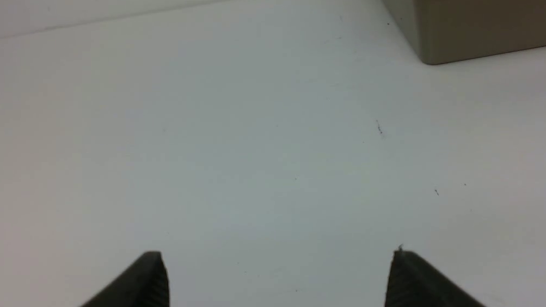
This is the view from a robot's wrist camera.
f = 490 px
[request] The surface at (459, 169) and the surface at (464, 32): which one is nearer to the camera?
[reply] surface at (459, 169)
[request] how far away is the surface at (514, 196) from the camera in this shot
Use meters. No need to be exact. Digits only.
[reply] 0.30
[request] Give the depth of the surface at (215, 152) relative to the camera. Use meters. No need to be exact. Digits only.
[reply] 0.37
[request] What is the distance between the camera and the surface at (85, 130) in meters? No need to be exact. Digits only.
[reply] 0.41
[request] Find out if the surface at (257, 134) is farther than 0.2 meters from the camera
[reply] Yep.
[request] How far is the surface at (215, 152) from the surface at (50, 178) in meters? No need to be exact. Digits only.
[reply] 0.13
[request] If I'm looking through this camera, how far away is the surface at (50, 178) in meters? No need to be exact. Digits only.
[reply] 0.37
